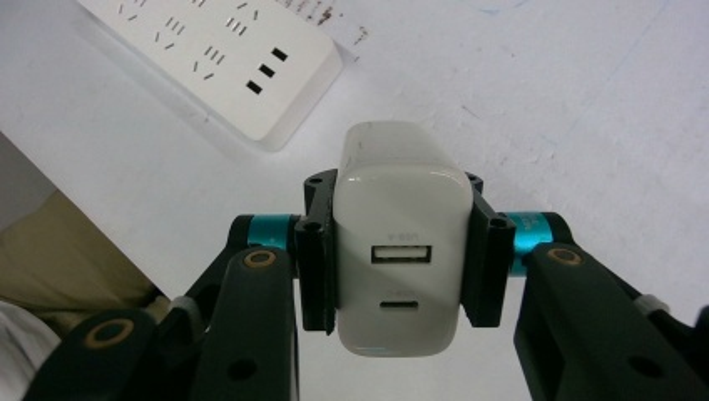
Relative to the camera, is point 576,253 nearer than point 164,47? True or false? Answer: true
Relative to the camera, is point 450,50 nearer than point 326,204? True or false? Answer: false
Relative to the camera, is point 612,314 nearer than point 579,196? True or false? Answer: true
